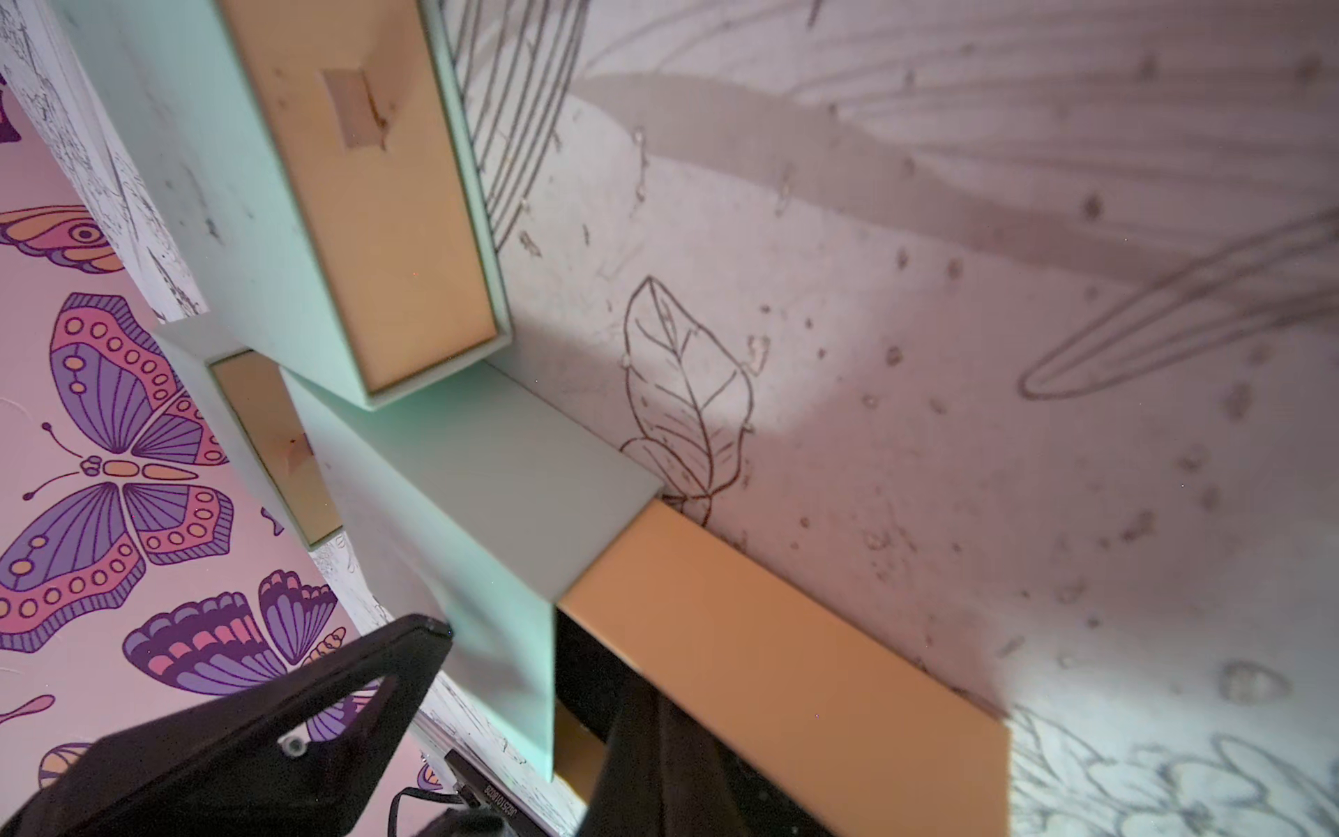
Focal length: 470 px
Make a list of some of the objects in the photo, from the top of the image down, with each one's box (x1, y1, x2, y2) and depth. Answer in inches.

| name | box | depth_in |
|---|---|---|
| mint green box | [52, 0, 512, 409] | 2.9 |
| mint green box | [283, 363, 661, 777] | 3.7 |

